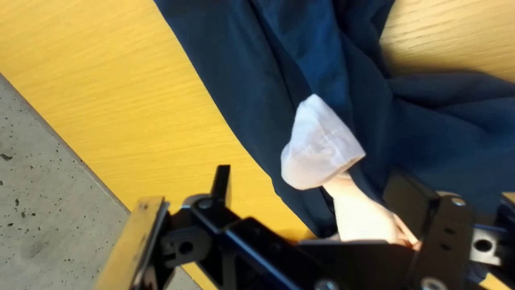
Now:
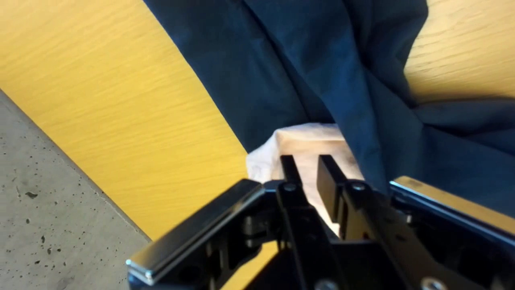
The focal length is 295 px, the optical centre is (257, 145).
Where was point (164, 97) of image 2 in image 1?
[144, 60]
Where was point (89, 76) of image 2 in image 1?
[67, 34]
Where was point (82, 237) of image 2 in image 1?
[58, 203]
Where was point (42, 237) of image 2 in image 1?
[16, 200]
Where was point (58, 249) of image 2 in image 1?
[33, 214]
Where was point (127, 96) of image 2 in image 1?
[106, 57]
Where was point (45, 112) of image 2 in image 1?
[22, 72]
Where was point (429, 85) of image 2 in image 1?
[404, 57]
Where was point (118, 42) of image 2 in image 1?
out of view
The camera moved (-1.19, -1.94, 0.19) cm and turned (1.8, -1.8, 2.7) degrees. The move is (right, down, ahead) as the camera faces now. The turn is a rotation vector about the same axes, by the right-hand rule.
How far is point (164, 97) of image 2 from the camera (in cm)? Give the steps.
Match in image 1: (144, 60)
Lens distortion: small
Without the rotation = (144, 60) rotated by (-1.8, 1.8, -2.7) degrees = (152, 76)
Shift in y = 76 - 97 = -21 px
Pixels from centre = 76 - 145 = -69 px
Depth = (focal length * move down - pixels from centre * move ahead) / shift = (295 * (-1.94) - (-69) * 0.19) / (-21) = (-572.3 - (-13.11)) / (-21) = -559.19 / (-21) = 26.6 cm
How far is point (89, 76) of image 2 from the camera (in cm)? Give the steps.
Match in image 1: (67, 34)
Lens distortion: small
Without the rotation = (67, 34) rotated by (-1.8, 1.8, -2.7) degrees = (77, 55)
Shift in y = 55 - 76 = -21 px
Pixels from centre = 55 - 145 = -90 px
Depth = (focal length * move down - pixels from centre * move ahead) / shift = (295 * (-1.94) - (-90) * 0.19) / (-21) = (-572.3 - (-17.1)) / (-21) = -555.2 / (-21) = 26.4 cm
